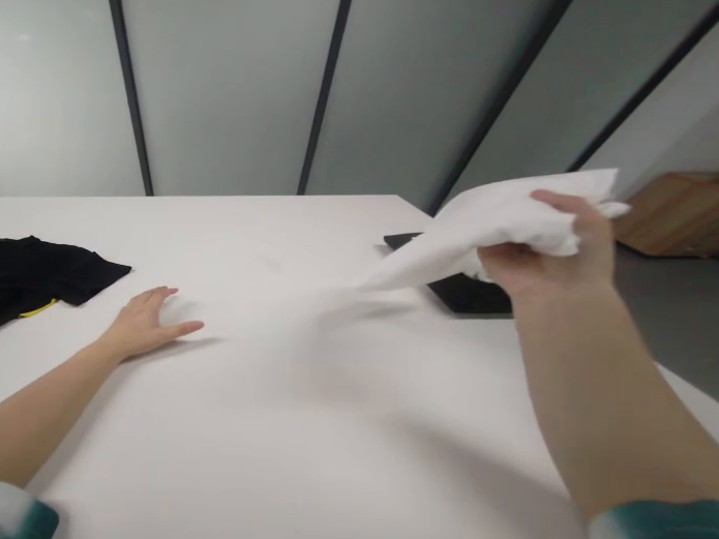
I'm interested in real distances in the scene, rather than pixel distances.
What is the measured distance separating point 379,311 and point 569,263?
0.28 metres

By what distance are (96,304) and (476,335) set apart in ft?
1.92

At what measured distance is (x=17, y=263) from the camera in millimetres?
402

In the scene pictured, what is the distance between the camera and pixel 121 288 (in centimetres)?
45.5

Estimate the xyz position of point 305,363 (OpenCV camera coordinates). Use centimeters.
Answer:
(-6.6, 16.2, 42.4)

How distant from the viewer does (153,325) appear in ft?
1.18

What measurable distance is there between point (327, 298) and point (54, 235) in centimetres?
60.5

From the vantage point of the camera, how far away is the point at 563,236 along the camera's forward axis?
0.29 m

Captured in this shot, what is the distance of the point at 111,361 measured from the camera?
30.9cm

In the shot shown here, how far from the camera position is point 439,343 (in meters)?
0.53

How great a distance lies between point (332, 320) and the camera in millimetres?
531

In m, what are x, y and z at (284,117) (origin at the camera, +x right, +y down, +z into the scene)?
(-0.398, -1.125, 1.812)

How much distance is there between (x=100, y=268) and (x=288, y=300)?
356 millimetres

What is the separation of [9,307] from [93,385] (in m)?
0.25

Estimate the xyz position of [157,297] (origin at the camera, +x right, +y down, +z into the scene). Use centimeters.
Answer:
(-27.5, 5.3, 39.5)

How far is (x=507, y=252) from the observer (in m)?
0.37

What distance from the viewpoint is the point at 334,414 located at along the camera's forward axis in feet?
1.23
